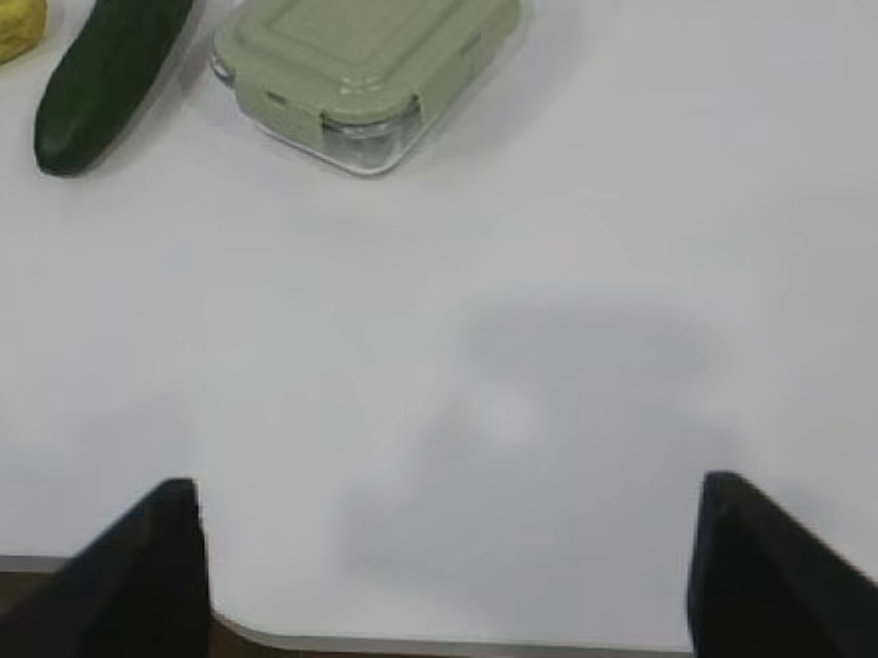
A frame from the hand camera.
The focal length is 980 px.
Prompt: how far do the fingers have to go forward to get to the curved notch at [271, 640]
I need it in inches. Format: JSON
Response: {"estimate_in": 6.8}

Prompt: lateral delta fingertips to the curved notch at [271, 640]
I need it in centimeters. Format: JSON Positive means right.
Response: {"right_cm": -5.8}

